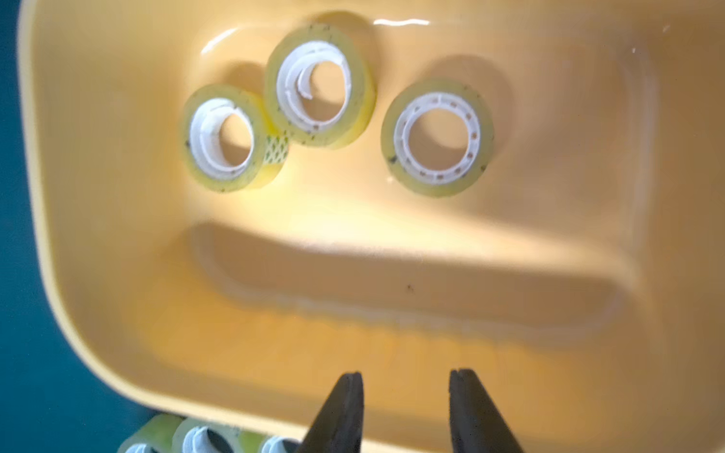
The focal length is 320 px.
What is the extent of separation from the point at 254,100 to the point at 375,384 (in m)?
0.125

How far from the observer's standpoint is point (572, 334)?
0.452ft

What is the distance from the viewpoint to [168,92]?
16.3 cm

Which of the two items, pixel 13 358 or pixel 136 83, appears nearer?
pixel 136 83

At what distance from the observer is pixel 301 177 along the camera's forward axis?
0.169m

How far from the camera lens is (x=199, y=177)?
6.37 inches

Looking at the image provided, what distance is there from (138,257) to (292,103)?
0.308 feet

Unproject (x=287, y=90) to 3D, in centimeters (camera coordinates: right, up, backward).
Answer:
(-3.2, 5.6, -14.7)

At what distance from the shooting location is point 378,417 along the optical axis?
112 millimetres

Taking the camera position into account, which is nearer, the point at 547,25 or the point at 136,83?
the point at 547,25

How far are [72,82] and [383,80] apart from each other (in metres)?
0.121

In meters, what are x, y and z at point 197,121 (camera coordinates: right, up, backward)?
(-0.074, 0.045, -0.157)

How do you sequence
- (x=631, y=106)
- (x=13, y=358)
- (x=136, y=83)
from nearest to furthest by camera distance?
1. (x=631, y=106)
2. (x=136, y=83)
3. (x=13, y=358)

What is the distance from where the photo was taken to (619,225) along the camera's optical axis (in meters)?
0.128

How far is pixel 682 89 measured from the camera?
0.106 metres

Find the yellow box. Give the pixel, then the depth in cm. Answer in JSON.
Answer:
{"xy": [86, 299], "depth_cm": 13.8}

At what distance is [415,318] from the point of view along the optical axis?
16.1 cm

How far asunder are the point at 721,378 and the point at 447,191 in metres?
0.102
